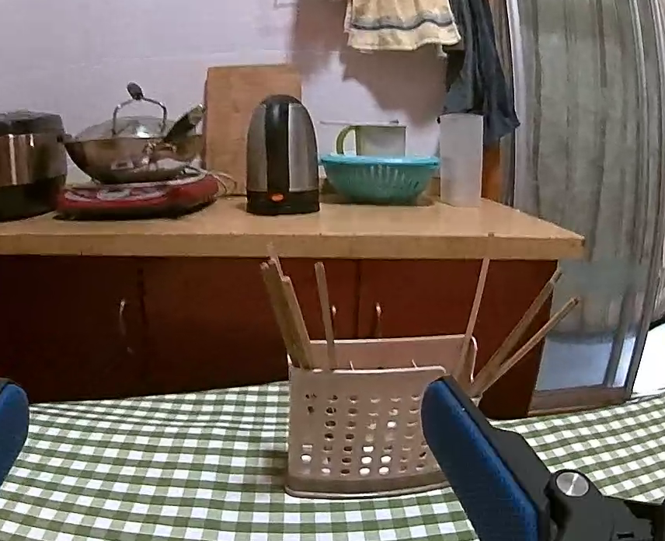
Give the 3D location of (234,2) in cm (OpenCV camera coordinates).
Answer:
(-23.9, -73.5, 115.0)

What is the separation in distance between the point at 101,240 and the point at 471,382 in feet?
2.005

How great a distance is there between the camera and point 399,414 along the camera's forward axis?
1.359 ft

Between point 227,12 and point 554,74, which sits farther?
point 554,74

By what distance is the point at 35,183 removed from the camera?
868 millimetres

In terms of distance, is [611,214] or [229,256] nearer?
[229,256]

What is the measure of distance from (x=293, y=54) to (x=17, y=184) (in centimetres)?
78.3

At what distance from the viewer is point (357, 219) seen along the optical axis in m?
0.887

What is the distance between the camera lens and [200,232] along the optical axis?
0.746 m

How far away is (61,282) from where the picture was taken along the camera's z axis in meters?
0.754

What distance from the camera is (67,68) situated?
1.156 metres

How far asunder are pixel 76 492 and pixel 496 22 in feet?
5.094

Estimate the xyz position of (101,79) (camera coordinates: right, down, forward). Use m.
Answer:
(-0.641, -0.551, 1.174)

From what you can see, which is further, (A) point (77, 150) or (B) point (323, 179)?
(B) point (323, 179)

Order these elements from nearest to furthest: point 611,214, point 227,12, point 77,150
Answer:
point 77,150
point 227,12
point 611,214

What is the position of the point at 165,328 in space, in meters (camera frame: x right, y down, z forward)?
(-0.285, 0.102, 0.786)

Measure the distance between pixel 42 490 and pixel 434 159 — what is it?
95.5cm

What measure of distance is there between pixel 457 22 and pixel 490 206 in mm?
488

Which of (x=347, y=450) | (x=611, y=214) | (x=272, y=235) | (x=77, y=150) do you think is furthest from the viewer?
(x=611, y=214)

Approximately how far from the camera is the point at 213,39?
1.173 metres

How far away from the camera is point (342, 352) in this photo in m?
0.457

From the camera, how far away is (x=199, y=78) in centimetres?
119.8

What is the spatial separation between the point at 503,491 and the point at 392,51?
1300mm
